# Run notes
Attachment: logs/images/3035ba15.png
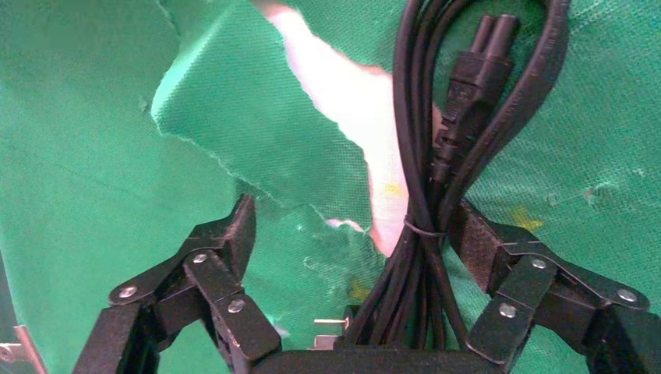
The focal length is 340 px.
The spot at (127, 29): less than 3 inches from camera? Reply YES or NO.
NO.

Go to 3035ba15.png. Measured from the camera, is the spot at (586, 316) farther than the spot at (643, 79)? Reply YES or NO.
NO.

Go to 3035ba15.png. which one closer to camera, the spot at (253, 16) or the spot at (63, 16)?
spot at (253, 16)

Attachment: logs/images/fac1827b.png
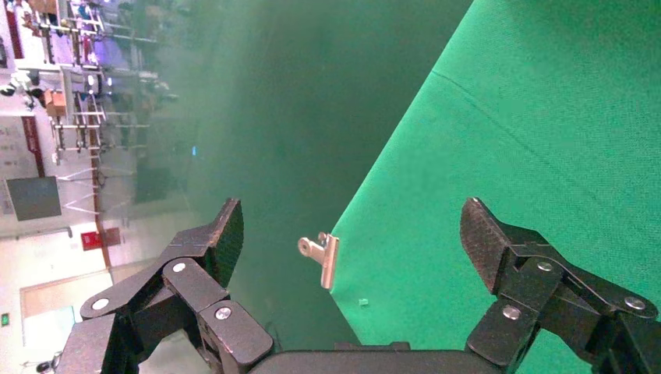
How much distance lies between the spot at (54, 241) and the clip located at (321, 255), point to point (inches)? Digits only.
171.7

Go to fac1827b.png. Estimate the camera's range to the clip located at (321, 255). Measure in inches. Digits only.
18.0

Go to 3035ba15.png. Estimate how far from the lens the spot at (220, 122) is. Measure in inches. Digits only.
6.7

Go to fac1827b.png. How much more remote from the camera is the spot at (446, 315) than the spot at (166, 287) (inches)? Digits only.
8.6

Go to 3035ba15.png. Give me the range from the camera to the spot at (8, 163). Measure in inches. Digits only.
10.9

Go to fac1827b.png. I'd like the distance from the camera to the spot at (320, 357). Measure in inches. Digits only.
2.8

